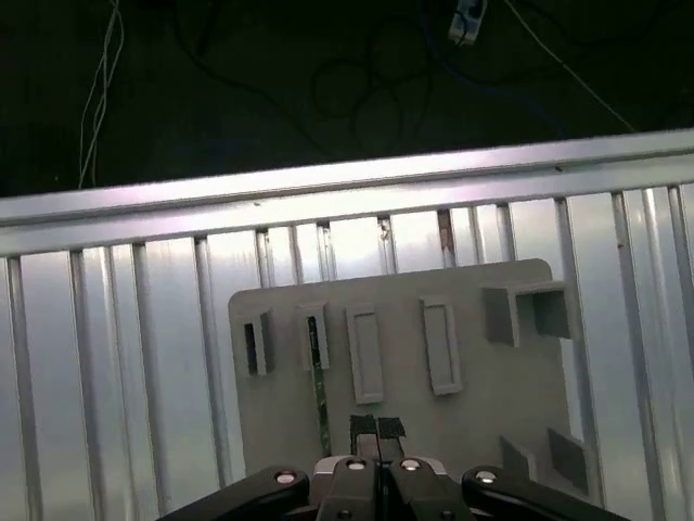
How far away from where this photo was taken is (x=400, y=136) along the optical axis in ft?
3.716

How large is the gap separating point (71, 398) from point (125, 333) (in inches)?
2.07

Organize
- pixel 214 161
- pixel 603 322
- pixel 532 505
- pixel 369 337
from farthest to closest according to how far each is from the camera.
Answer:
pixel 214 161 → pixel 603 322 → pixel 369 337 → pixel 532 505

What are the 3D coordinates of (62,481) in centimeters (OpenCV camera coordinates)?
(-17.8, 13.5, 26.8)

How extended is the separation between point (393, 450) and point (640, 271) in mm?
245

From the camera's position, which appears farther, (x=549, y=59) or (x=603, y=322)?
(x=549, y=59)

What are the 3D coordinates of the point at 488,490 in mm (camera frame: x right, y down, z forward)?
(35, 55, 105)

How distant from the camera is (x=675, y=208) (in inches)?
11.47

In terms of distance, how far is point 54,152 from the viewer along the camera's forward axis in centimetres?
109.9

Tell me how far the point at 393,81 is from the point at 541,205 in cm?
96.1

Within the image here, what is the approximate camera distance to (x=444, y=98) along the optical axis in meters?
1.140

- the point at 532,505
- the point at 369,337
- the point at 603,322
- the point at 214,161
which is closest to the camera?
the point at 532,505

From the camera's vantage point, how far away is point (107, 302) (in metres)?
0.274

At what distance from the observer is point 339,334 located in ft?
0.881

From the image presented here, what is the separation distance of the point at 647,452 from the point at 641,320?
87 millimetres

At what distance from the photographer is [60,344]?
0.271 metres

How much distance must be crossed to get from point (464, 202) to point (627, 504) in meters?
0.225

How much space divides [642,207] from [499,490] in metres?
0.263

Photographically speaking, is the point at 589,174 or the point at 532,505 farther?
the point at 589,174

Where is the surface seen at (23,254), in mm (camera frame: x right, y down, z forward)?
(-207, -8, 274)

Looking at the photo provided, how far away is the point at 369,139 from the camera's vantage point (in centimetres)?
112.9

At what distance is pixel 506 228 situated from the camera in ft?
0.938
